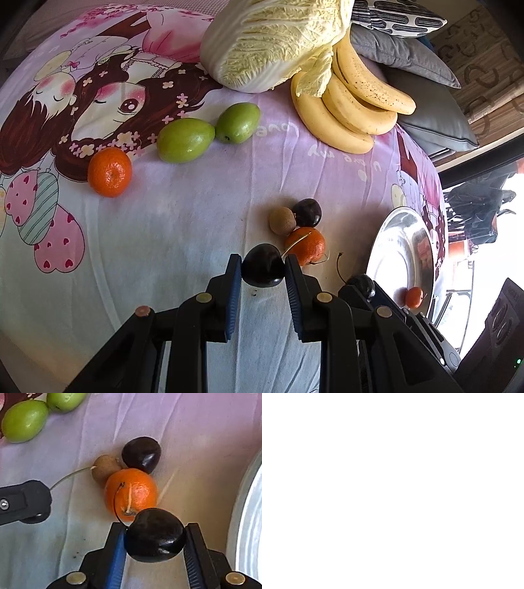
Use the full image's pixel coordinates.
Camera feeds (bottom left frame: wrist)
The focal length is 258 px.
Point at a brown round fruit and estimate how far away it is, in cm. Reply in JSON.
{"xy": [105, 467], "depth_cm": 19.4}
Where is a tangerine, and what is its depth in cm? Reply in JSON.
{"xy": [131, 494], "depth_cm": 17.0}
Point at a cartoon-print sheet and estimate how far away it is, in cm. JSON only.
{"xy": [189, 401], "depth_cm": 23.0}
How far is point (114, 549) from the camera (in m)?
0.10
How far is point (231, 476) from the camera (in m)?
0.19
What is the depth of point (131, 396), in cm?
24.5
